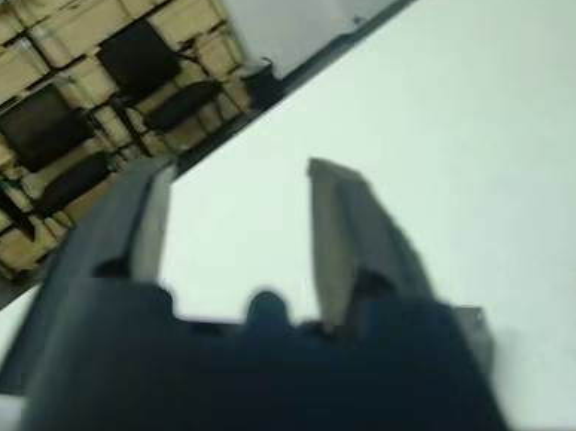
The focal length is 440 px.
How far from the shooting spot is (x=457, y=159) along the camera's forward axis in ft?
1.45

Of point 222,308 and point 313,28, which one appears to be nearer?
point 222,308

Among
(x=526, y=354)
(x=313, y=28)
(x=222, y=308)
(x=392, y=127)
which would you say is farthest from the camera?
(x=313, y=28)

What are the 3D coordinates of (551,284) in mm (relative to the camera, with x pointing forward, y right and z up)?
(297, 165, -43)

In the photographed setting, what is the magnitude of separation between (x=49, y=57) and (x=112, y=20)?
522mm

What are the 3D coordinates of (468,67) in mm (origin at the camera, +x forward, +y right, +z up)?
(590, 229, 190)

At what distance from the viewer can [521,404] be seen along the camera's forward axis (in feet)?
0.81

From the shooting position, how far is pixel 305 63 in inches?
142.14

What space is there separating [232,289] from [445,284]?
19.6 centimetres

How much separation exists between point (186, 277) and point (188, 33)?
10.697ft

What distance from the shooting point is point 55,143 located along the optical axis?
2.64 m

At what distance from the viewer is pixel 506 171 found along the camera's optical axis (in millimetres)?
399

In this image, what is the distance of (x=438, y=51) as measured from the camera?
0.68m

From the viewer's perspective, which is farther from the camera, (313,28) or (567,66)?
(313,28)

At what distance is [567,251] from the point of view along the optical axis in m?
0.31

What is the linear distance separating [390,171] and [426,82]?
0.665 feet

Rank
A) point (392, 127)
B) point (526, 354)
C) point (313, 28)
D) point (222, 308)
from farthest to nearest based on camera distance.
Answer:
point (313, 28) > point (392, 127) > point (222, 308) > point (526, 354)

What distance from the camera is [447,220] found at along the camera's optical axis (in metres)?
0.38

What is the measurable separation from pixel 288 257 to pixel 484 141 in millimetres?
220

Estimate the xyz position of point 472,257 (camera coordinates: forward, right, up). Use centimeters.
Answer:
(34.0, 13.4, -3.1)

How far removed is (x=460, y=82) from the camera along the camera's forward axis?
0.57 m

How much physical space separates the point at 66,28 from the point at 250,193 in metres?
3.08

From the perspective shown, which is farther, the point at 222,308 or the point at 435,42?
the point at 435,42
